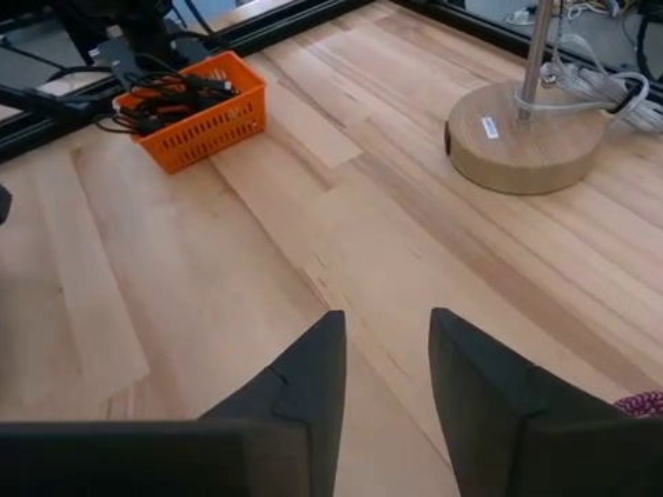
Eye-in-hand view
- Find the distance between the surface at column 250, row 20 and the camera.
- The surface at column 250, row 20 has a depth from the camera of 0.702 meters.
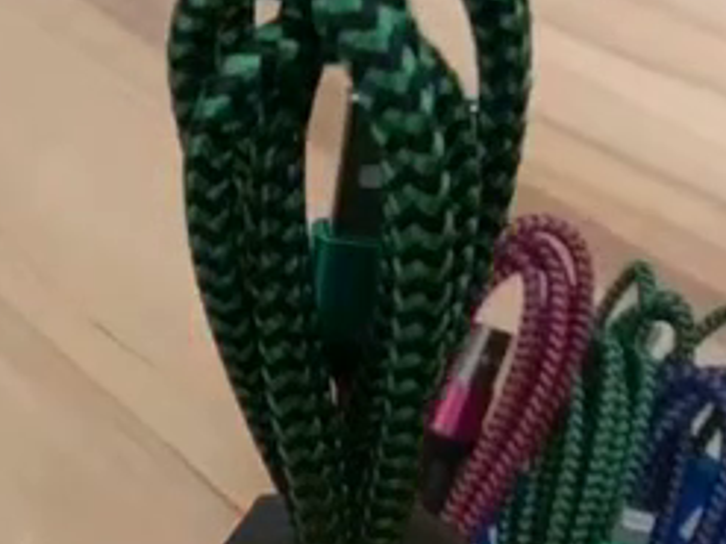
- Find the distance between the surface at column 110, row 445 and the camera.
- The surface at column 110, row 445 has a depth from the camera of 0.283 meters.
